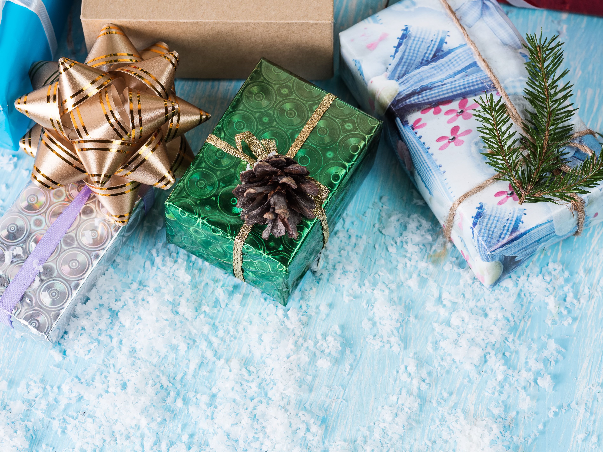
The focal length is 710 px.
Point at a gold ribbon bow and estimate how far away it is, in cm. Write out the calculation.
Location: (108, 121)
Edge pixels: (21, 139), (208, 114)
Span in pixels = √((208 − 21)² + (139 − 114)²) = 189 px
Actual span ≈ 9.0 cm
Depth = focal length × actual span ÷ span in pixels = 710 × 9.0 ÷ 189 = 33.8 cm
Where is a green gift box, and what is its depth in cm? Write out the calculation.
Location: (221, 173)
Edge pixels: (210, 261), (330, 95)
Span in pixels = √((330 − 210)² + (261 − 95)²) = 205 px
Actual span ≈ 10.0 cm
Depth = focal length × actual span ÷ span in pixels = 710 × 10.0 ÷ 205 = 34.6 cm
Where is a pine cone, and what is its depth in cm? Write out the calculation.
Location: (276, 195)
Edge pixels: (258, 161), (296, 237)
Span in pixels = √((296 − 258)² + (237 − 161)²) = 85 px
Actual span ≈ 3.8 cm
Depth = focal length × actual span ÷ span in pixels = 710 × 3.8 ÷ 85 = 31.7 cm
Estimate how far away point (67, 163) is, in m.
0.340
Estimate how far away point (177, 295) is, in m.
0.377
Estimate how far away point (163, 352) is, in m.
0.370
